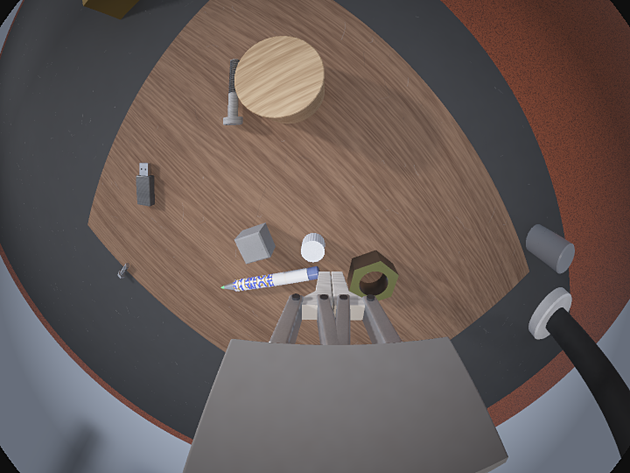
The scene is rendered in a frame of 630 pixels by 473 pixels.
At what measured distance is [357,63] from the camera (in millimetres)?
141

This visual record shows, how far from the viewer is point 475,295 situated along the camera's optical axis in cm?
21.6

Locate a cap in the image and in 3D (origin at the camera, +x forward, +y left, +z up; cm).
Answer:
[312,247], at (18.3, 0.2, -0.9)

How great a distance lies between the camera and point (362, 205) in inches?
7.27

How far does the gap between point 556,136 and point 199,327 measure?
1.535 m

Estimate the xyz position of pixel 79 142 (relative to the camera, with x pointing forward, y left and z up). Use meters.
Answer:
(0.164, 0.285, 0.114)

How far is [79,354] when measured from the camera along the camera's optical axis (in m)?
0.378

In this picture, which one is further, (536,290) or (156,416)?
(156,416)

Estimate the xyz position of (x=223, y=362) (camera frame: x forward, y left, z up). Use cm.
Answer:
(5.9, 2.7, -3.7)

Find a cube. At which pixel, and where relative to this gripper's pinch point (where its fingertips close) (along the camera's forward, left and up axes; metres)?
(255, 243), offset (0.019, 0.056, 0.023)

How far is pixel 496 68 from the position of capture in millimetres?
127

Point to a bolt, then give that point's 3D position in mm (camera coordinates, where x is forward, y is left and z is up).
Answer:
(233, 98), at (145, 60, 101)

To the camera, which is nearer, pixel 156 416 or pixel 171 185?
pixel 171 185

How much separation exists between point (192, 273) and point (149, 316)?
0.424ft

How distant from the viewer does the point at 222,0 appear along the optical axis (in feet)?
0.383

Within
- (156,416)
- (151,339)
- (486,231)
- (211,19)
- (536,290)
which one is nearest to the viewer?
(211,19)

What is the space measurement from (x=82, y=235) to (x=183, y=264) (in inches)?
7.45

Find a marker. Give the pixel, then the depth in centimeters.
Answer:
(274, 279), 20.3 centimeters

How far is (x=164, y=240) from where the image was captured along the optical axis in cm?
20.6

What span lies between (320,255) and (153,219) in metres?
0.170

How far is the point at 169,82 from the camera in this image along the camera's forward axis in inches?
5.79

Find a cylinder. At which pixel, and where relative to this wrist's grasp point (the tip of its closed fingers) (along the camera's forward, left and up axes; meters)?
(281,80), offset (-0.046, 0.030, 0.117)

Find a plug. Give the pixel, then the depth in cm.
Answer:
[145,186], 17.6 cm
